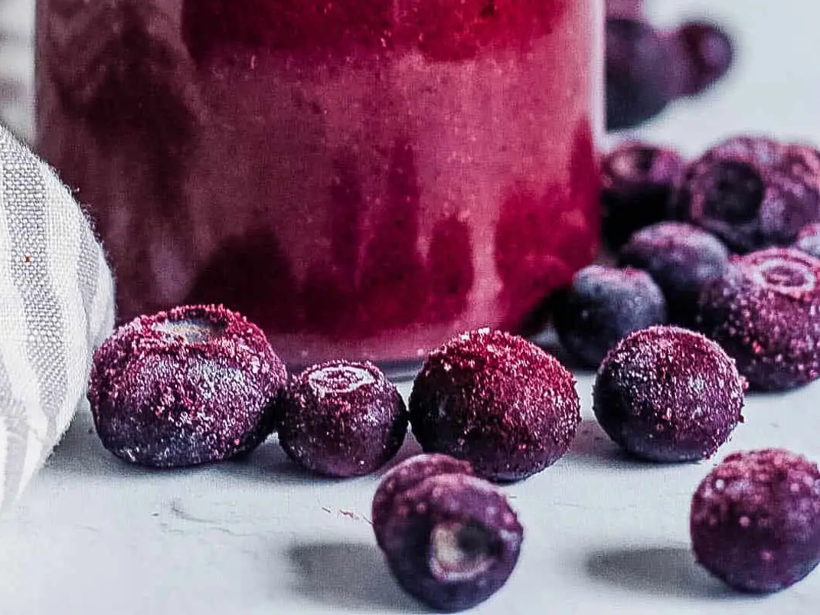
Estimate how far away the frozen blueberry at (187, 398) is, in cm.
37.7
